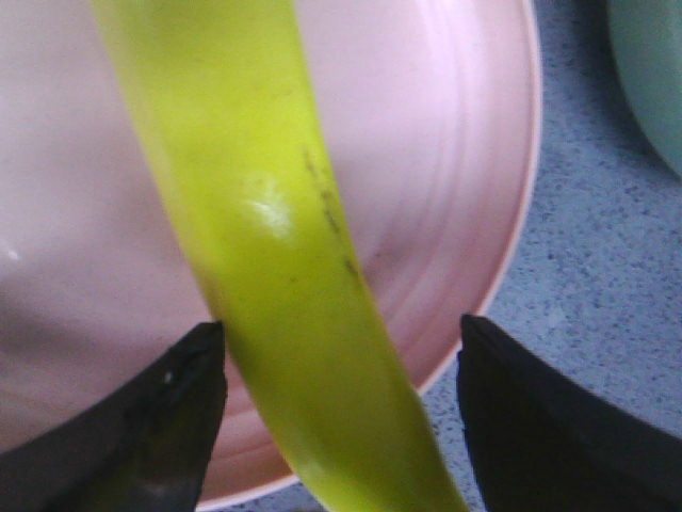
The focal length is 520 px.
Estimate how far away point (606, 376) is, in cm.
23.3
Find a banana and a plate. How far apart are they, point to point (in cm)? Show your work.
Banana: at (211, 72), depth ≈ 10.5 cm
Plate: at (427, 84), depth ≈ 16.6 cm
Difference across the image ≈ 5.5 cm
Depth difference = 16.6 − 10.5 = 6.1 cm
Distance = √(difference across the image² + depth difference²) = √(5.5² + 6.1²) = 8.2 cm
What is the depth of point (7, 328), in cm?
12.4
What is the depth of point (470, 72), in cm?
16.6
